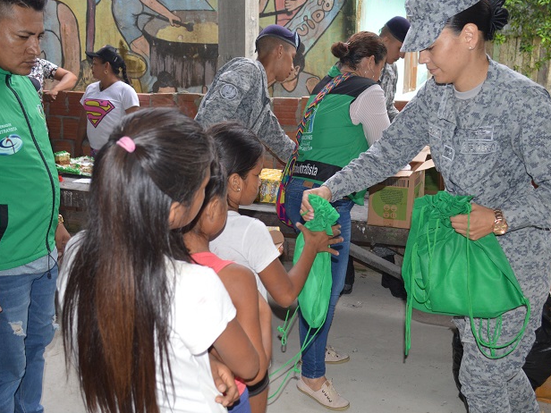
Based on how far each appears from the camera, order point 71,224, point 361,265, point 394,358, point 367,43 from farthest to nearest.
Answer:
point 71,224
point 361,265
point 394,358
point 367,43

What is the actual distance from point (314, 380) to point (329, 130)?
57.1 inches

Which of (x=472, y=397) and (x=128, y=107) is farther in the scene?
(x=128, y=107)

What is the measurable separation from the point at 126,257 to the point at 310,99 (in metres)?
2.18

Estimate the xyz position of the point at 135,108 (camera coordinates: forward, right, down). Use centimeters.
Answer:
(524, -127, -89)

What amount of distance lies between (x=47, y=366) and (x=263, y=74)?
234cm

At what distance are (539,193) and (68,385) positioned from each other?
2.93m

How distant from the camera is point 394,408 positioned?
335 cm

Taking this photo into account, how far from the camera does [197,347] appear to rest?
1.36 metres

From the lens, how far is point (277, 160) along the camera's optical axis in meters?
5.36

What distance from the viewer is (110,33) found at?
33.0 ft

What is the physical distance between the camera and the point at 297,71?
30.7ft

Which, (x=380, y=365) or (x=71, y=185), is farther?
(x=71, y=185)

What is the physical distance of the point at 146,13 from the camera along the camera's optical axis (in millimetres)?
10114

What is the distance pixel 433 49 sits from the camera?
215 cm

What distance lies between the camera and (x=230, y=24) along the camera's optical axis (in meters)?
4.35

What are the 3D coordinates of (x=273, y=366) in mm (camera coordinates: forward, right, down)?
(3871, -15, 1072)

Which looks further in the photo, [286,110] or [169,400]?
[286,110]

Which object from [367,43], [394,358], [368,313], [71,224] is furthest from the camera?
[71,224]

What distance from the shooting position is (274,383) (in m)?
3.65

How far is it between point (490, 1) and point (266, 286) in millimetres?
1357

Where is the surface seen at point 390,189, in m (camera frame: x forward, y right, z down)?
(3.95, 0.79, -0.12)

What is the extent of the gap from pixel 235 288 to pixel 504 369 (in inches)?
51.2
